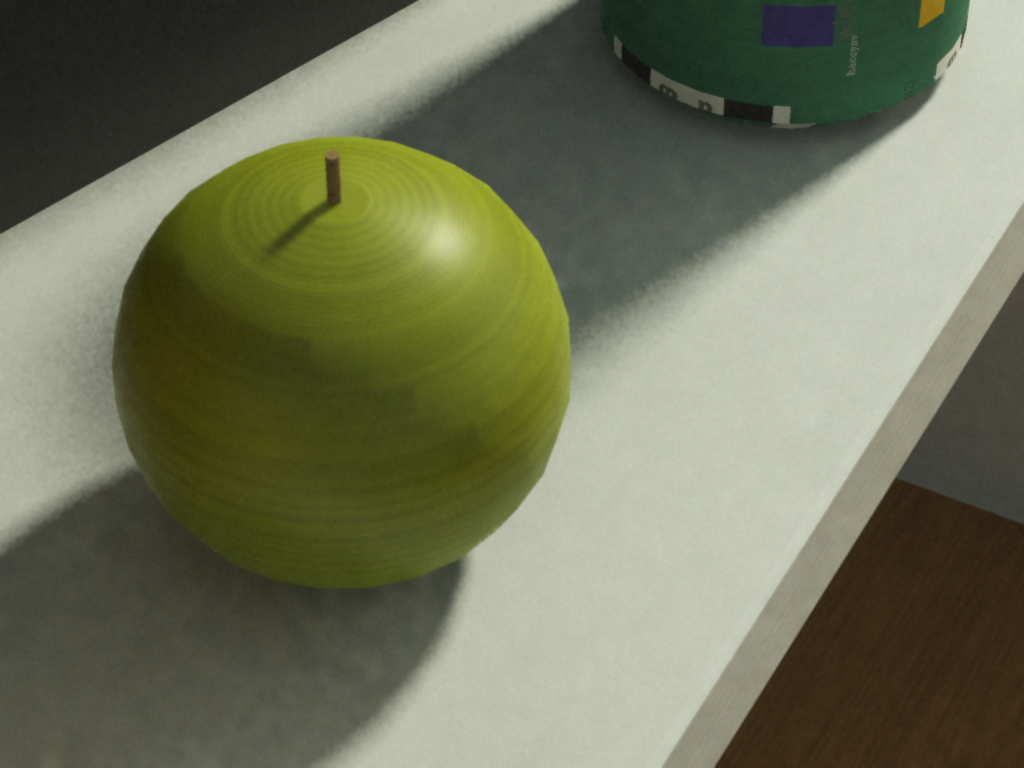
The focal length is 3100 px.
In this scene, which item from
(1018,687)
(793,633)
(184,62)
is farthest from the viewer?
(1018,687)

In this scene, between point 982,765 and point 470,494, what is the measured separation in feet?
2.784

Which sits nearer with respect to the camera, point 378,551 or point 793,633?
point 378,551

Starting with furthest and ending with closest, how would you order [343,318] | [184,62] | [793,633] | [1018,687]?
[1018,687] > [184,62] > [793,633] > [343,318]

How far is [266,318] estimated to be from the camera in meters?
0.522

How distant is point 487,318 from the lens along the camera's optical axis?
1.741 feet

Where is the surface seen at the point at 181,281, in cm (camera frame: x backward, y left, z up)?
(-53.3, 5.7, 1.8)

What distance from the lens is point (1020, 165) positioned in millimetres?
661

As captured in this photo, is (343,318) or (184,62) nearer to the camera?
(343,318)

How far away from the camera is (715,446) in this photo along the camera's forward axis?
1.966 feet

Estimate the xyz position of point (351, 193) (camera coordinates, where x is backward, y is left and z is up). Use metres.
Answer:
(-0.536, 0.028, 0.033)

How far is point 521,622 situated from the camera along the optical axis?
56.6 cm

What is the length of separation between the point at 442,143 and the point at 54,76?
86mm

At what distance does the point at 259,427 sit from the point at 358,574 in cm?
3.7

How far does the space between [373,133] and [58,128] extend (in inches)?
2.75

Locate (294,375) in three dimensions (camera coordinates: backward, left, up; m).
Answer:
(-0.520, 0.037, 0.001)

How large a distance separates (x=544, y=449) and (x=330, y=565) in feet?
0.142

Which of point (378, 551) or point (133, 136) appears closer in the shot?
point (378, 551)

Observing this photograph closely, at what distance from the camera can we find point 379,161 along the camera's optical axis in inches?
21.46

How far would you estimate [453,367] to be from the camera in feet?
1.723

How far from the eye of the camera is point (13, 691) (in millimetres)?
554

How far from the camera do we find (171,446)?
0.535 m

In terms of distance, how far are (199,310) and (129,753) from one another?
80mm
